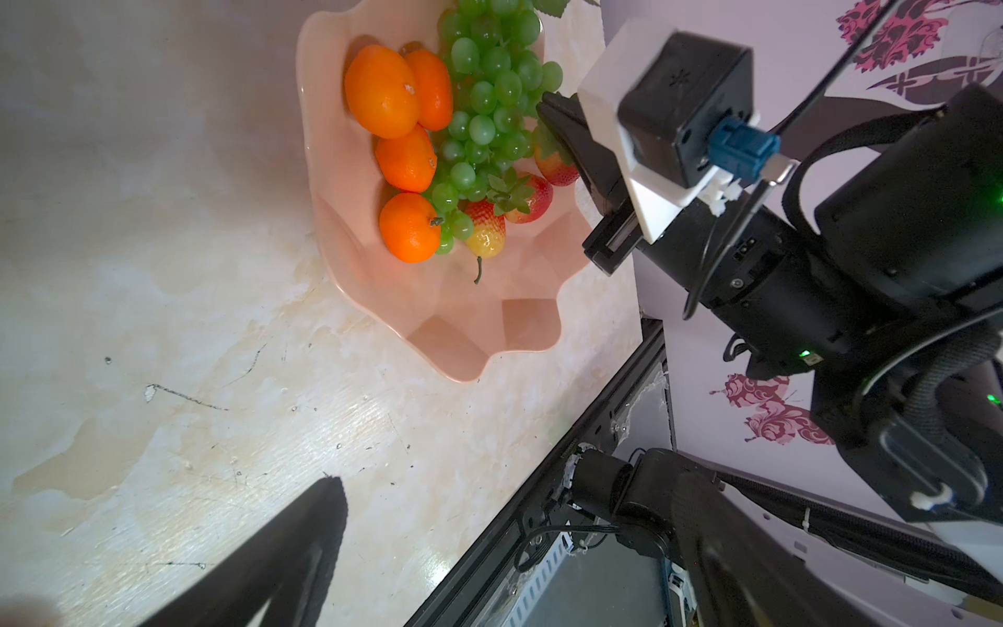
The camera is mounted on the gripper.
Trimming the picture strip by strip from its top, does the strawberry at [538, 201] survive longer than the small orange fruit at [381, 83]? Yes
After rotating this photo by 360 degrees, is the small orange fruit at [381, 83] to the left or right of the strawberry at [538, 201]? Left
If a function returns true when its first argument is nearer the camera, does `check(the strawberry at [538, 201], the small orange fruit at [381, 83])` return true? No
If a fog effect that thickens with distance were added to this image, which of the strawberry at [538, 201] or the small orange fruit at [381, 83] would stay more clearly visible? The small orange fruit
